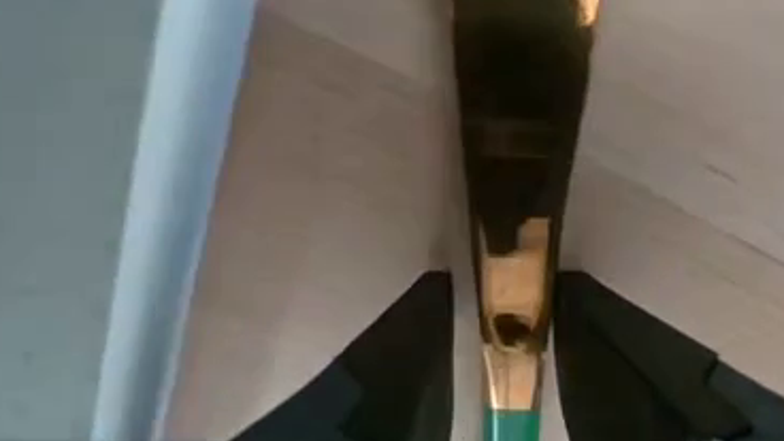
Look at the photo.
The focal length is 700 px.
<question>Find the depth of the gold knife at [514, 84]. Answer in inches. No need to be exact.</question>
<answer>4 inches</answer>
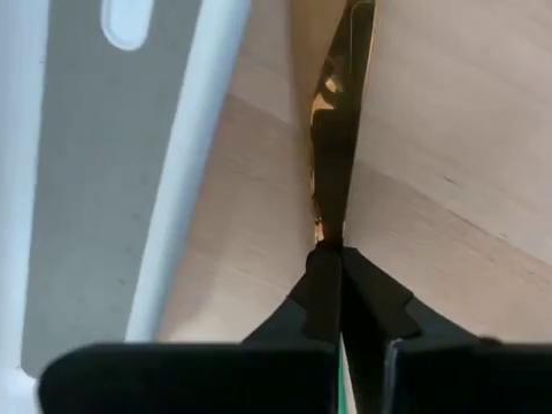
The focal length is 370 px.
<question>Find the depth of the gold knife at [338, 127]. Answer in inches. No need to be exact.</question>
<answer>4 inches</answer>
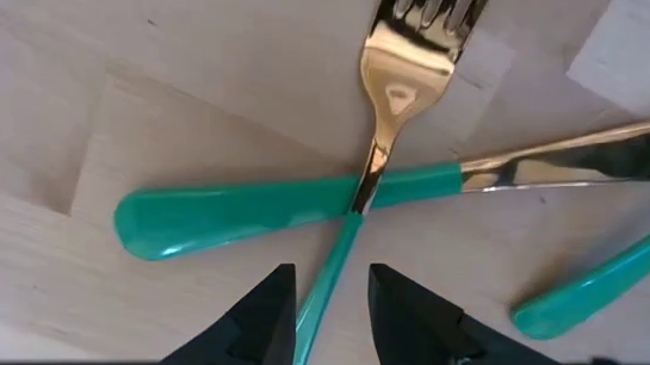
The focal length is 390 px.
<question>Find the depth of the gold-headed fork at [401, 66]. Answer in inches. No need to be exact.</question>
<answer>4 inches</answer>
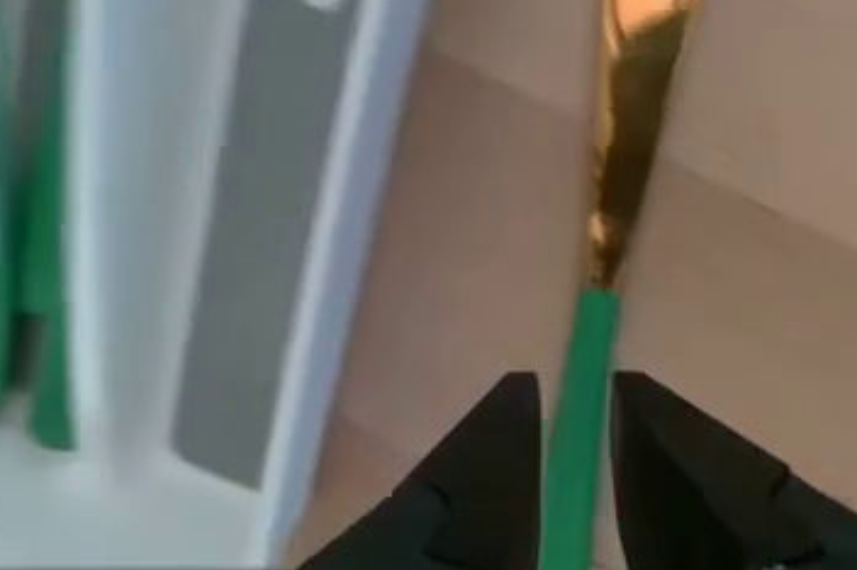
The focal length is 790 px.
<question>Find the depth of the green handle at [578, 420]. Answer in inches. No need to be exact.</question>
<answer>7 inches</answer>
